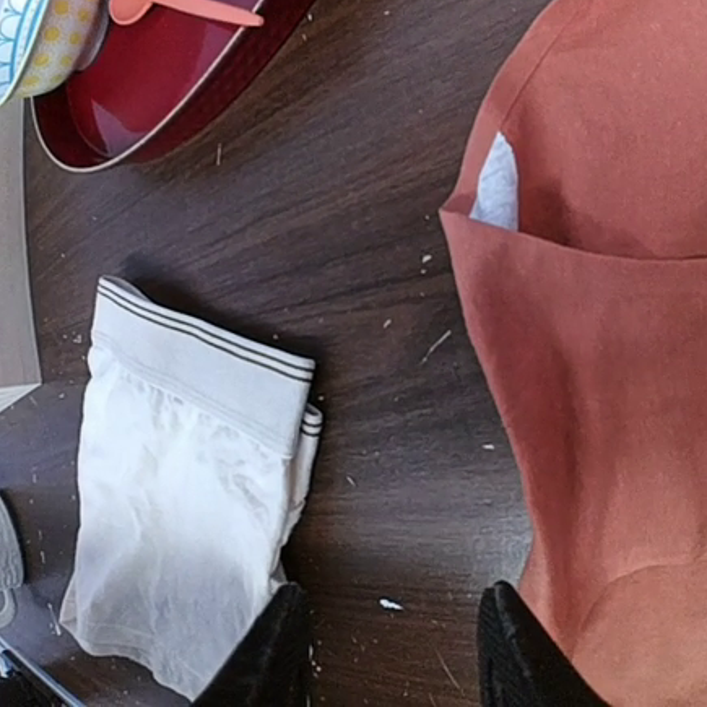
Going by the picture, should the orange garment at <672, 210> be shifted left or right to make it less off-centre?
=> left
Of the two sideways gaps around the orange garment at <672, 210>, is the gap to the left border the smaller one?
=> no
